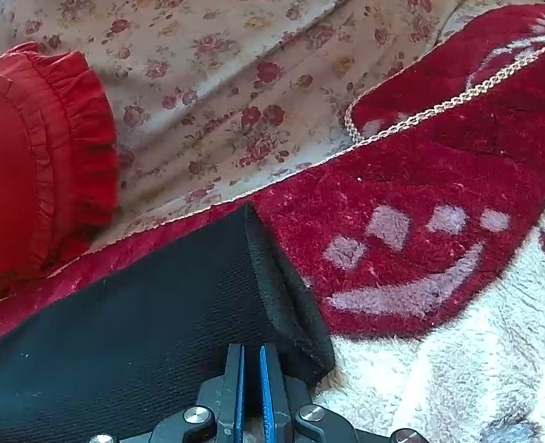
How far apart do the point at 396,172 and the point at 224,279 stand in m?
0.121

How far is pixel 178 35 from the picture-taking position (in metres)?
0.298

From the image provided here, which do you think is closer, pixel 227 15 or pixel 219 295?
pixel 219 295

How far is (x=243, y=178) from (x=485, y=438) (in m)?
0.299

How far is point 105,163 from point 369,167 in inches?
10.07

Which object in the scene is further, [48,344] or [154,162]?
[154,162]

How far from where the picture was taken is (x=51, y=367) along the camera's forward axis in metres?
0.119

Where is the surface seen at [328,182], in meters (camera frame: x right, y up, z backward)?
(0.035, 0.025, -0.191)

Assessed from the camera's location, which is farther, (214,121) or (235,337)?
(214,121)

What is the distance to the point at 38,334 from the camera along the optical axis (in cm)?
14.0

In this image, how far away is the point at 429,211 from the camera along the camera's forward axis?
5.73 inches

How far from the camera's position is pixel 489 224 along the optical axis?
0.409ft

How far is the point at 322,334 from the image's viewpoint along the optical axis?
0.368ft

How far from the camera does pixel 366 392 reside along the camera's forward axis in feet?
0.308

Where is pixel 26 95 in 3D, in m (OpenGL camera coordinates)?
(-0.232, 0.140, -0.211)

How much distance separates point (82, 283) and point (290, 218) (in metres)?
0.157

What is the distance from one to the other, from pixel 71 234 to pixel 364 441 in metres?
0.343

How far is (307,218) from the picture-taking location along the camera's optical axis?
170mm

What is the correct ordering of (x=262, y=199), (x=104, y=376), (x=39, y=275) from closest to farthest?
1. (x=104, y=376)
2. (x=262, y=199)
3. (x=39, y=275)

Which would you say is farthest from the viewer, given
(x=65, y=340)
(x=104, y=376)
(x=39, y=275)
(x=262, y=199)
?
(x=39, y=275)

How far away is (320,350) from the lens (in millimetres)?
106

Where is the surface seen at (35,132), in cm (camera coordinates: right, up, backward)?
(-22.3, 9.9, -22.3)

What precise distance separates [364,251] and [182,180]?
0.805 ft
